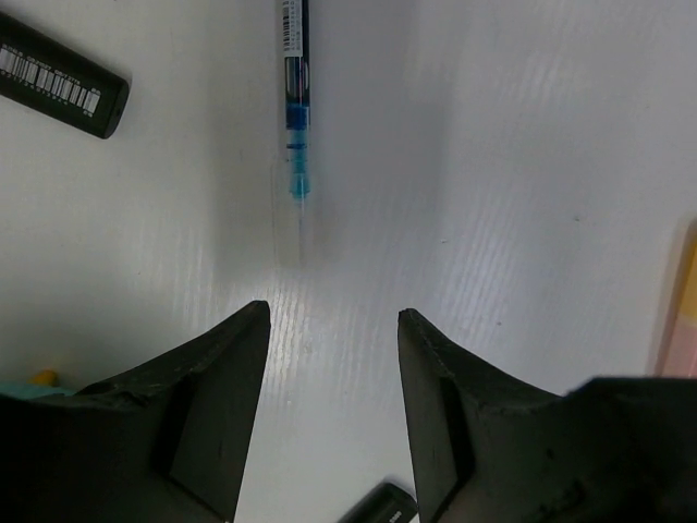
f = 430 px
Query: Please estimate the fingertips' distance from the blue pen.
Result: approx. 10.9cm
